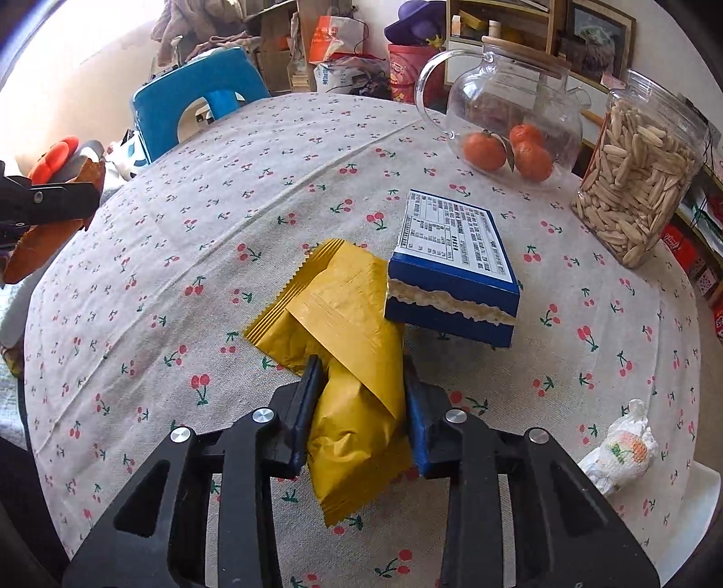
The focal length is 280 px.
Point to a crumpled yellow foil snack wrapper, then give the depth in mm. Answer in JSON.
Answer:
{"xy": [348, 326], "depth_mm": 108}

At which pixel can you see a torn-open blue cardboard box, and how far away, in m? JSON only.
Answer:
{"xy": [452, 267], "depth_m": 0.106}

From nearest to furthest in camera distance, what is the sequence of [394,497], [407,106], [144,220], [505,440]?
[505,440], [394,497], [144,220], [407,106]

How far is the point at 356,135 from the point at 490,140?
135 mm

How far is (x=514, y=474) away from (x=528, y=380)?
0.228 ft

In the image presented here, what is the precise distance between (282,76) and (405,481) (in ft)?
7.532

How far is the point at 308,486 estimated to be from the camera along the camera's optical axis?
9.9cm

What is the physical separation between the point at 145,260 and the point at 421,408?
0.758 feet

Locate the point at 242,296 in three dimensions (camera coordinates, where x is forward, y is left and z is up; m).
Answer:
(0.157, 0.071, 0.000)

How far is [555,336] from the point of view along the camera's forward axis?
0.423ft

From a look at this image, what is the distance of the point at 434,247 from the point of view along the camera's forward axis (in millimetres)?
116

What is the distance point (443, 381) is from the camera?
12.3cm

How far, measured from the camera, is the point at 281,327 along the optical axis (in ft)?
0.428

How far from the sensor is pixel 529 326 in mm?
134

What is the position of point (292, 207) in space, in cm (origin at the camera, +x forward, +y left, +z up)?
(19.6, 5.2, 6.5)

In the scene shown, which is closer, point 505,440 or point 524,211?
point 505,440

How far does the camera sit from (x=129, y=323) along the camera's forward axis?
0.146 meters

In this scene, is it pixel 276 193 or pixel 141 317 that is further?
pixel 276 193

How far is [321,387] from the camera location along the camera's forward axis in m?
0.100
